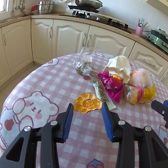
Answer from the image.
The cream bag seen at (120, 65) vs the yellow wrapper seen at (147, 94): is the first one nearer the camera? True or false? false
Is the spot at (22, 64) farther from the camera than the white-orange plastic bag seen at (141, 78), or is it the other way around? the spot at (22, 64)
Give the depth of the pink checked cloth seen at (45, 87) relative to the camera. 17.8 cm
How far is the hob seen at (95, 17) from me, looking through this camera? 73.6 cm
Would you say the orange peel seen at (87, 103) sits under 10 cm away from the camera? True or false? false
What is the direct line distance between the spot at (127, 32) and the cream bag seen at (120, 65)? 58.8 cm
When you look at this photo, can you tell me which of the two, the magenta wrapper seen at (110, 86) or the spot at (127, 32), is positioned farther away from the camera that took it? the spot at (127, 32)
